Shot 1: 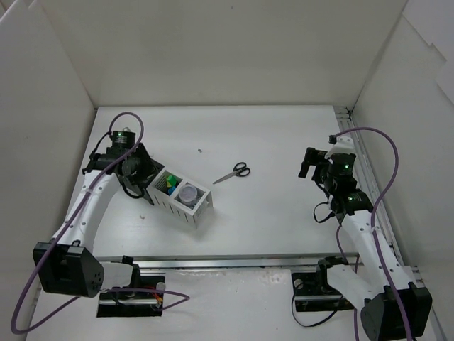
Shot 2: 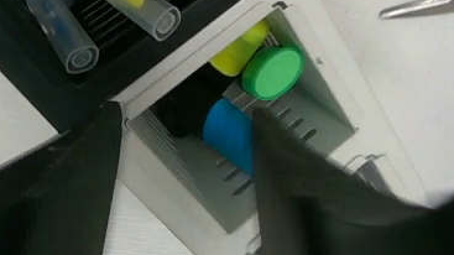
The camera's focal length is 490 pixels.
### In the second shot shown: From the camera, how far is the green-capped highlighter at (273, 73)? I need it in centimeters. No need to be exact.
Along the camera's viewing axis, the green-capped highlighter at (273, 73) is 20 cm out.

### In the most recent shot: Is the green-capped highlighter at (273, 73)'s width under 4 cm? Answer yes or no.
Yes.

